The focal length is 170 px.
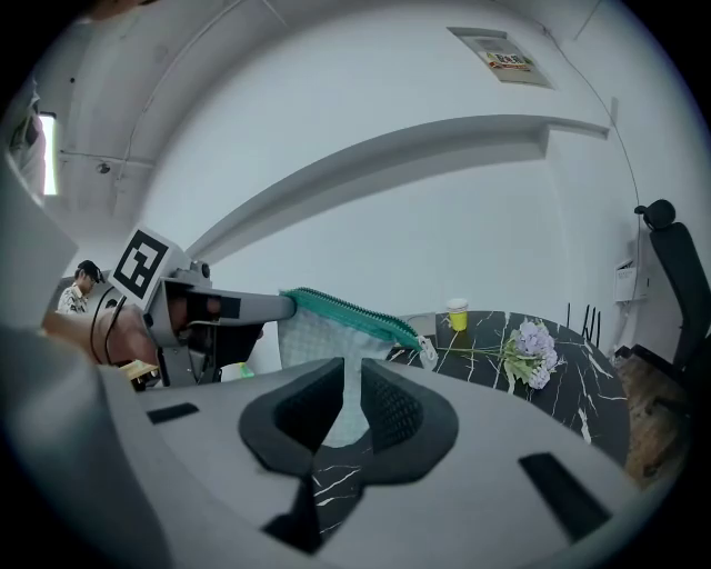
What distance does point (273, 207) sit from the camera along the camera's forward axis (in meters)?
0.833

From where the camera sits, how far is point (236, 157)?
2.284ft

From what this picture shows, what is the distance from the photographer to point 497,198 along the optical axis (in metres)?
0.576

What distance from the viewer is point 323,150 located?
57.8 centimetres

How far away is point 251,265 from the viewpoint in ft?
3.037

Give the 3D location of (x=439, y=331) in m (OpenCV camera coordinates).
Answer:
(0.305, 0.197, 0.564)

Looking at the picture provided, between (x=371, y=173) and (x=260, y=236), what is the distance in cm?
68.9

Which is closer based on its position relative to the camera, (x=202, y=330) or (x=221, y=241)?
(x=202, y=330)

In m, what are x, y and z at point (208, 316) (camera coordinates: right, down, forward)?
(-0.139, 0.036, 0.126)

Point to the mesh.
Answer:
[323,340]

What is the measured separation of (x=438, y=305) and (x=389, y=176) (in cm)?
61.9

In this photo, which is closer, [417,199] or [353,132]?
[353,132]

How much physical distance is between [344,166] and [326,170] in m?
0.088

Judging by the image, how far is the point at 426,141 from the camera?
589 mm

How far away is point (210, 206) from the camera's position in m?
0.791

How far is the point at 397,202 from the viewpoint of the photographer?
0.689 meters

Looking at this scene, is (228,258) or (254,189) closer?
(254,189)

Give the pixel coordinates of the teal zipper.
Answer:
[344, 309]

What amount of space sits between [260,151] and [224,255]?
71.5 cm
